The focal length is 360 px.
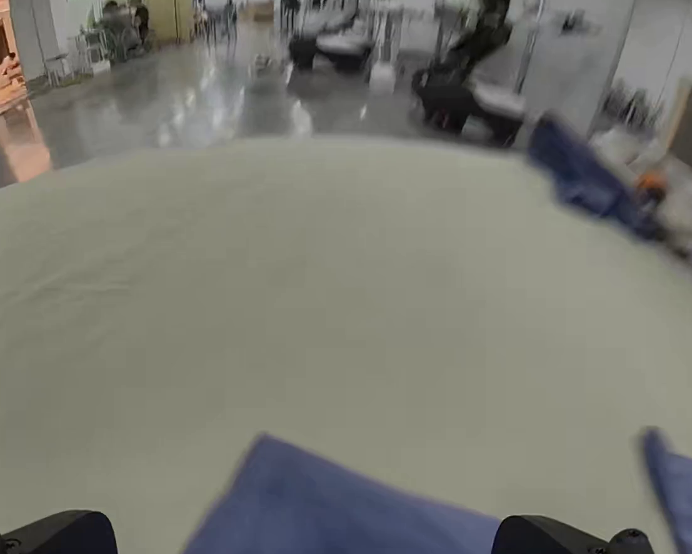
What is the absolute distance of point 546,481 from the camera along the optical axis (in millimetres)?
196

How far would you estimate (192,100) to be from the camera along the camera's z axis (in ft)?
8.186

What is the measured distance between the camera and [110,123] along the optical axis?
2212mm

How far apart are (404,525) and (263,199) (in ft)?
1.186

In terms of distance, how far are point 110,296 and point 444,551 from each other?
332 millimetres

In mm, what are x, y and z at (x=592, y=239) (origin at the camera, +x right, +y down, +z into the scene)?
(382, -76, 475)

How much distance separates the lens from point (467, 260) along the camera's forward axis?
1.210 feet

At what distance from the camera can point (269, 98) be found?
2.505m

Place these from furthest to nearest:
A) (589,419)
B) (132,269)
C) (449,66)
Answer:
(449,66)
(132,269)
(589,419)

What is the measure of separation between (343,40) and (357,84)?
0.671 m

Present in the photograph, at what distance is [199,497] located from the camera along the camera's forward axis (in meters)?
0.167

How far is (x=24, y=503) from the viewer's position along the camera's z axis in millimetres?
133

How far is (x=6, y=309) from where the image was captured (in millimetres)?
250

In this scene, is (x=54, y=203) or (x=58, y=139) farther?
(x=58, y=139)

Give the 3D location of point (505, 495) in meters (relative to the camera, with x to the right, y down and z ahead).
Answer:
(0.109, 0.136, 0.188)

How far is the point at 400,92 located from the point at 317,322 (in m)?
3.179

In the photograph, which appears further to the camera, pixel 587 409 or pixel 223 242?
pixel 223 242

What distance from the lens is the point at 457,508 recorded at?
0.180 metres

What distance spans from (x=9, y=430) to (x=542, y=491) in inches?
15.71

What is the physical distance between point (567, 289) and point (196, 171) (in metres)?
0.492

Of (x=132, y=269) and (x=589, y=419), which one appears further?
(x=132, y=269)

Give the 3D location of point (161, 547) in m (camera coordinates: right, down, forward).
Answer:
(-0.103, 0.149, 0.140)

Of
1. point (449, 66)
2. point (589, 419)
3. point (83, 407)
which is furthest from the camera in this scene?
point (449, 66)
